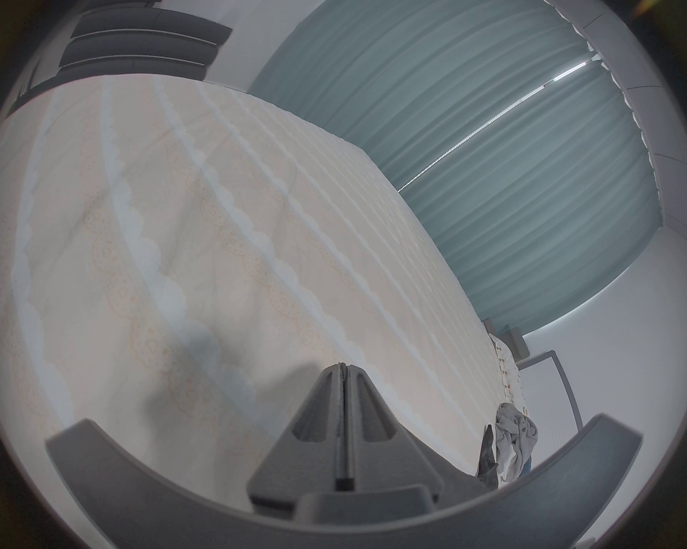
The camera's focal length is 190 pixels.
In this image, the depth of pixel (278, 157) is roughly 229 millimetres.
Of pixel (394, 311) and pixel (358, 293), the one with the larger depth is pixel (394, 311).
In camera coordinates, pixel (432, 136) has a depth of 982 millimetres.
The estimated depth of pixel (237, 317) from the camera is 100 millimetres.
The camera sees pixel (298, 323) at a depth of 129 millimetres.
